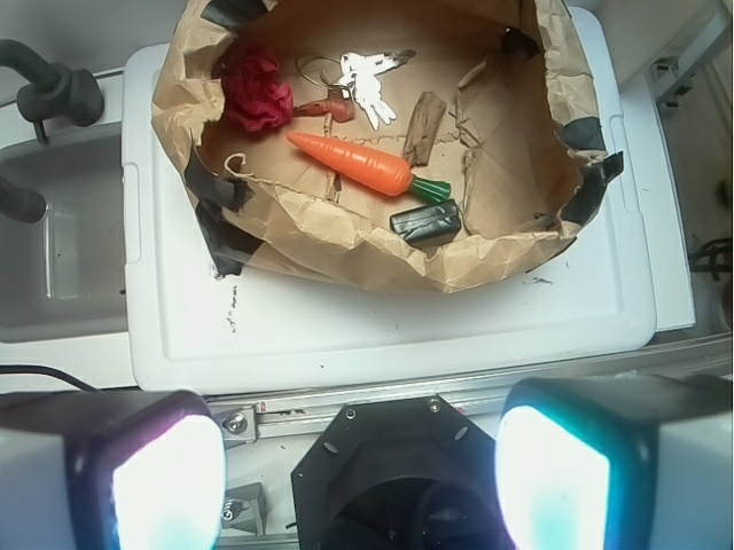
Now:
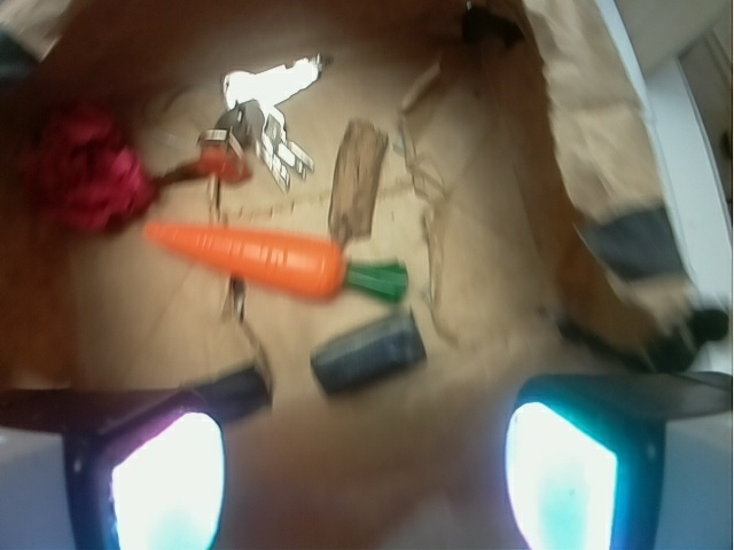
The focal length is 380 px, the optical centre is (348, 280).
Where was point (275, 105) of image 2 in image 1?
[375, 75]
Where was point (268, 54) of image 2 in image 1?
[375, 43]
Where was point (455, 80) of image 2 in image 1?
[494, 76]
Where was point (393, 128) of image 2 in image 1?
[450, 101]
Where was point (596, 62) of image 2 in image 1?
[569, 52]
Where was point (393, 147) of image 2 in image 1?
[448, 113]
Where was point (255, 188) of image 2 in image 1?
[355, 126]
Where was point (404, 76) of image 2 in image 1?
[461, 69]
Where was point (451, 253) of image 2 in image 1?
[479, 182]
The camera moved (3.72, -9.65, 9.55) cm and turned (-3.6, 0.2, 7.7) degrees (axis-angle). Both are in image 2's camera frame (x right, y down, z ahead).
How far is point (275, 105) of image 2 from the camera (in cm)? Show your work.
Same point in image 1: (375, 75)
Lens distortion: small
With the camera's turn undone = (375, 75) rotated by (3.6, -0.2, -7.7) degrees = (344, 41)
Parallax in x = 344 - 275 = 69 px
Pixels from centre = 344 - 348 = -4 px
Depth = (focal length * move right - pixels from centre * move ahead) / parallax = (380 * 3.72 - (-4) * 9.55) / 69 = (1413.6 - (-38.2)) / 69 = 1451.8 / 69 = 21.0 cm
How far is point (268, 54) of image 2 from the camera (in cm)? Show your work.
Same point in image 1: (375, 43)
Lens distortion: too large to triangulate
Estimated depth: about 20.0 cm
